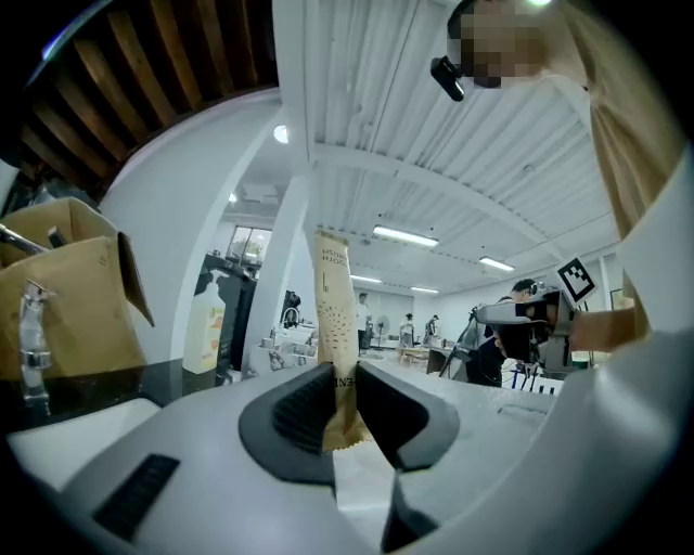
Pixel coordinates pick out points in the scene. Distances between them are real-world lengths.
How much is the distance from point (352, 180) to point (364, 196)?
Answer: I'd say 1.2 ft.
Less than 2 ft from the camera: is that where point (429, 134) is?
Answer: No
How far back is point (352, 180) relative to point (227, 357), as seen by the camera?
Answer: by 3.6 ft
how far between point (369, 159) and point (429, 134)
Answer: Looks like 2.4 ft.
What's the distance from my viewpoint to point (396, 181)?
Answer: Around 6.7 ft.
How much larger is the depth of point (364, 196) than that of point (369, 159)?
Answer: It's 2.6 ft deeper.
From the camera, how far is point (296, 151)?
Answer: 4.8 ft from the camera.
